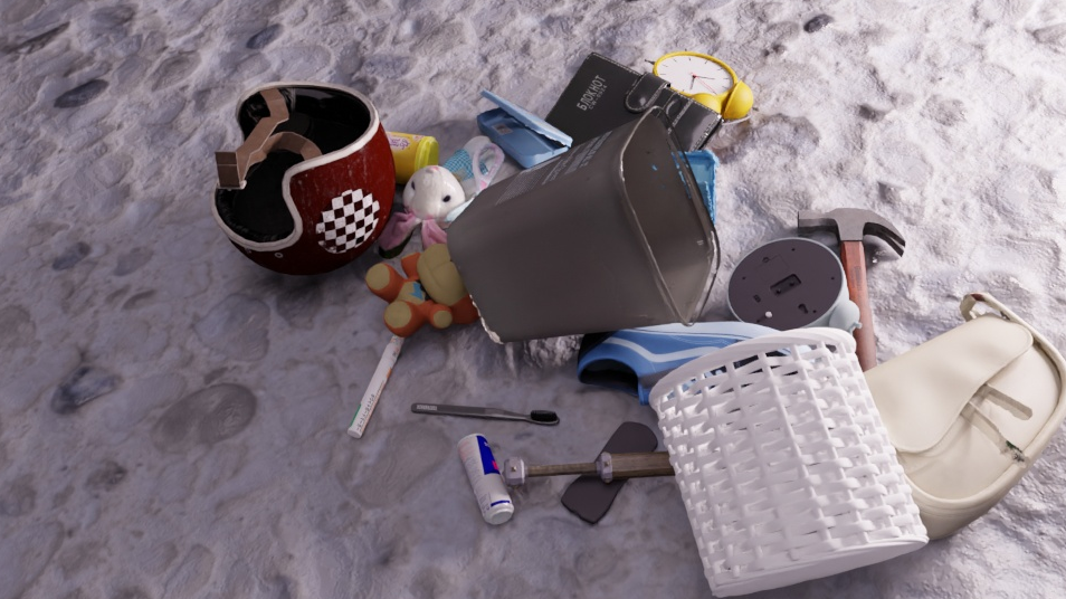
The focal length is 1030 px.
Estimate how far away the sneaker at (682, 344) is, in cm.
106.6
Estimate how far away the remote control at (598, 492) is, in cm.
105.2
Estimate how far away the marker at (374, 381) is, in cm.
117.0
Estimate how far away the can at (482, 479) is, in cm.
105.9
